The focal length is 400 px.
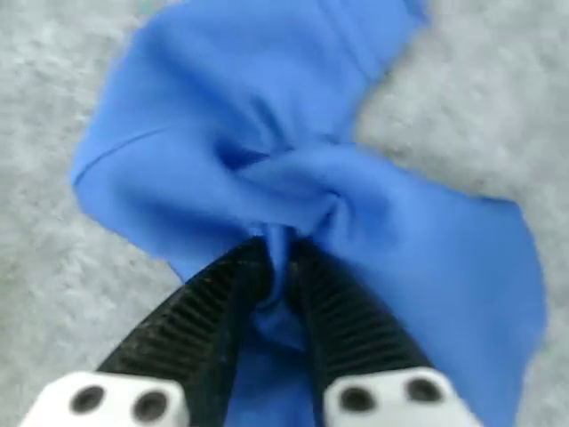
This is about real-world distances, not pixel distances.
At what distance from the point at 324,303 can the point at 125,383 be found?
4.9 cm

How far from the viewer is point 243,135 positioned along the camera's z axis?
12.1cm

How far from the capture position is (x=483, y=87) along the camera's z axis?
4.85 inches

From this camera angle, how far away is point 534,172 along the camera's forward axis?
0.134m

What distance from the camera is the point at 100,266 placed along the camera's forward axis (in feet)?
0.522

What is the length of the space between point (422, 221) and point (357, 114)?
0.039 meters

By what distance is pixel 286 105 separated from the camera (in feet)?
0.388

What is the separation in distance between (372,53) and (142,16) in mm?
67

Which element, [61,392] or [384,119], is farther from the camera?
[384,119]

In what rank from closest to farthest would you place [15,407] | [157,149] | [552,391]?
[157,149]
[552,391]
[15,407]

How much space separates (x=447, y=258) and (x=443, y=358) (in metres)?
0.033

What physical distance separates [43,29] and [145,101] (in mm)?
42

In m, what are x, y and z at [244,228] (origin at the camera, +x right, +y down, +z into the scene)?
(-0.011, 0.007, 0.131)

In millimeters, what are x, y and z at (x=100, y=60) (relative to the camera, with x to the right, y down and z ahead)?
(-55, -45, 125)

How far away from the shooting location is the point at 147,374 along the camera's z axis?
82mm

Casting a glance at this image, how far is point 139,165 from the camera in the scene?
0.117m

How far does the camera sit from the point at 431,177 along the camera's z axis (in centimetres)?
13.7

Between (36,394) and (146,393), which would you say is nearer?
(146,393)

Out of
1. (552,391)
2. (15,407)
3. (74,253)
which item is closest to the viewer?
(74,253)

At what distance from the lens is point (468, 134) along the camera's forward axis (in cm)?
13.0

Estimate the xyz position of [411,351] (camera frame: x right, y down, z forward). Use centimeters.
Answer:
(2.8, 3.1, 8.6)

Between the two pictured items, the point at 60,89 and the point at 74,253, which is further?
the point at 74,253

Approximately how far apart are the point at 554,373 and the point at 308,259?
13.4 cm
